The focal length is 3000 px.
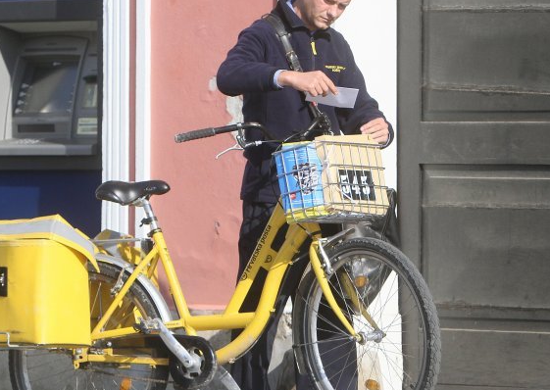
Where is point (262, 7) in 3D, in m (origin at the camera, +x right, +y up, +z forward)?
(-0.05, 0.79, 12.70)

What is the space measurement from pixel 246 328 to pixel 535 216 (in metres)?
1.95

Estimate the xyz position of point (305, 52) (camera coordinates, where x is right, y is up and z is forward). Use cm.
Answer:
(11, 53, 1119)

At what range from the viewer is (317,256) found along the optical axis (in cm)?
1043

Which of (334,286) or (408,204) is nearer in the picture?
(334,286)

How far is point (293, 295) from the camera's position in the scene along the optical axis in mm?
10843

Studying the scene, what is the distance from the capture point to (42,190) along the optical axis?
13537 millimetres

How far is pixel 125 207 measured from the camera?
12.9 metres

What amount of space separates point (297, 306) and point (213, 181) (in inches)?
86.0

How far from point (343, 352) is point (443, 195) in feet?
6.41

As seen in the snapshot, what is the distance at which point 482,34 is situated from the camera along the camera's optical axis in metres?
12.5

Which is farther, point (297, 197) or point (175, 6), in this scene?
point (175, 6)

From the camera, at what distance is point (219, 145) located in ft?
42.0

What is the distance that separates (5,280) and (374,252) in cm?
139

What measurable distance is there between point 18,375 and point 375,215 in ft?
6.67

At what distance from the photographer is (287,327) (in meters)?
12.2

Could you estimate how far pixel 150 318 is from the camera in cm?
1099

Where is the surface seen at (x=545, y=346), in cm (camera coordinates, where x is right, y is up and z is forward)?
(111, -62, 1231)

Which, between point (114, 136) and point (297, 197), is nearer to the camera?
point (297, 197)

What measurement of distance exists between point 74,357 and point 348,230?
1.23 meters

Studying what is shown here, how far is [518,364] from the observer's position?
12.4m
